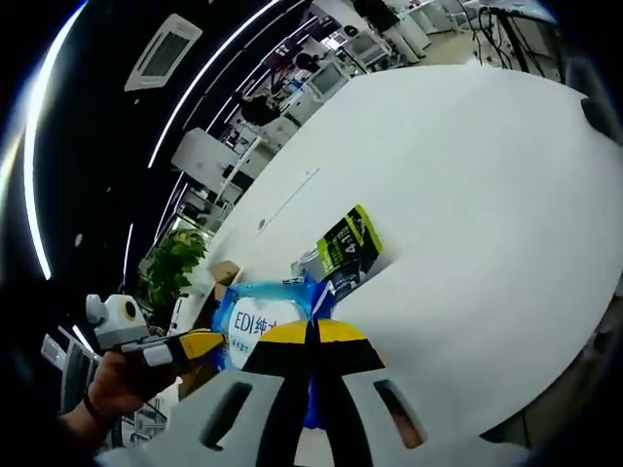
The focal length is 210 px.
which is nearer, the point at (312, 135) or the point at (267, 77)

point at (312, 135)

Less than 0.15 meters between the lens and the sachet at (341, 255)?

no

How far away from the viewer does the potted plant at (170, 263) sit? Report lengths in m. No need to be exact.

0.7

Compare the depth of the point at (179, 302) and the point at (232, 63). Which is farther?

point at (232, 63)

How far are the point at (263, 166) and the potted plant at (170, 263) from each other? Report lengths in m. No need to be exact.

2.7

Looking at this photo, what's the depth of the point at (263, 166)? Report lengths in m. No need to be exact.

3.1

